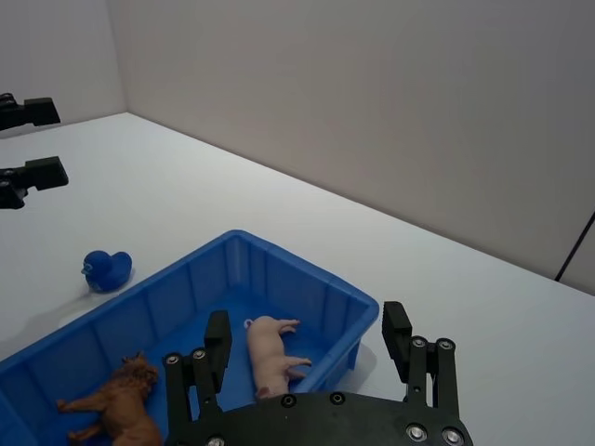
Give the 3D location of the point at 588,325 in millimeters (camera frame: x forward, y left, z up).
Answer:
(393, -318, -111)

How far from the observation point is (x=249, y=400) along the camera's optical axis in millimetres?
304

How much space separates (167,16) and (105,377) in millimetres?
664

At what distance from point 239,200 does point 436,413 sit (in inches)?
19.83

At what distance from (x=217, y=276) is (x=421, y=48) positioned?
0.36 metres

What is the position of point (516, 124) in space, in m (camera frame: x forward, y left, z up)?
(0.414, -0.252, 0.114)

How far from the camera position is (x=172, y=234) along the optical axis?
50.0 centimetres

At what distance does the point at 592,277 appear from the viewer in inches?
16.88

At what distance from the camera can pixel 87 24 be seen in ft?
2.55

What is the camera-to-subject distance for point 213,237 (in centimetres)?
50.0

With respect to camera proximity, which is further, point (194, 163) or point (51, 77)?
point (51, 77)

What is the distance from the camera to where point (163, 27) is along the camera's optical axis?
0.72 meters

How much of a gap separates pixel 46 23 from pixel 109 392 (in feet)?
2.56

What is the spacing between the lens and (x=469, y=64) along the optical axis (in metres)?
0.42

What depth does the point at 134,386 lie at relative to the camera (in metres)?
0.28

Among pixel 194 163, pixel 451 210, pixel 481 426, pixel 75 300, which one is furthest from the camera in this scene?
pixel 194 163

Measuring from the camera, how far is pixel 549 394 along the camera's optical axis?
1.055ft

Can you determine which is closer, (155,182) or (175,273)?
(175,273)

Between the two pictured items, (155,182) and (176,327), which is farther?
(155,182)

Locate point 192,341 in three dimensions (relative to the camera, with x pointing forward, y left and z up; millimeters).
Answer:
(348, 98, -113)

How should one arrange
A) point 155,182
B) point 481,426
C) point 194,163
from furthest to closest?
point 194,163 → point 155,182 → point 481,426

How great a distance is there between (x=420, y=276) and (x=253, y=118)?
0.41m

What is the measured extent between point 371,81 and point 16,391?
19.66 inches
